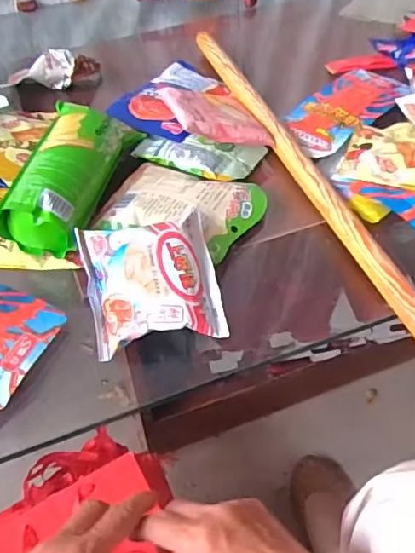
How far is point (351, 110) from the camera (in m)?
0.651
